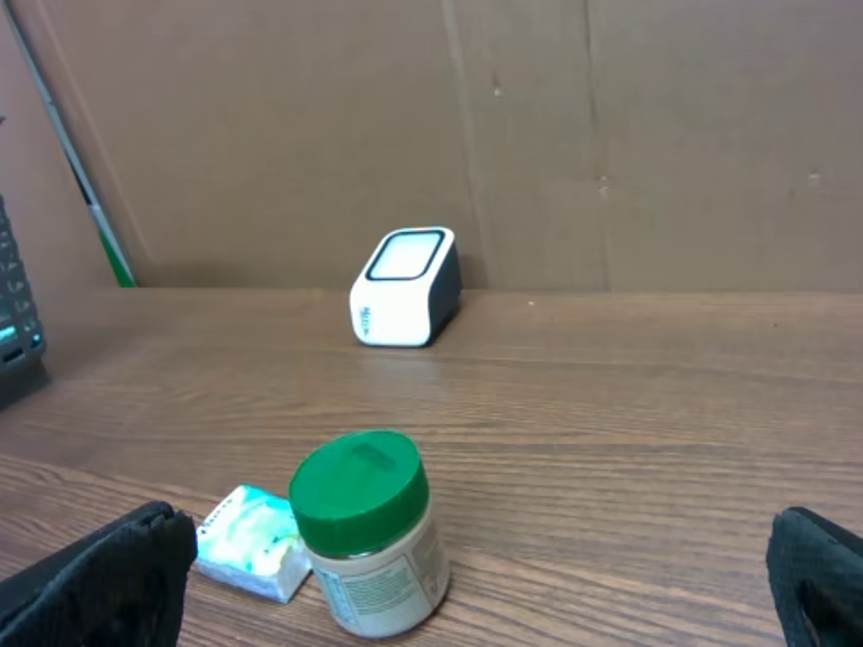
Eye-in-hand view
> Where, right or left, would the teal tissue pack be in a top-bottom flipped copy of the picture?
left
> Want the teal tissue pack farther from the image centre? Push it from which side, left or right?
right
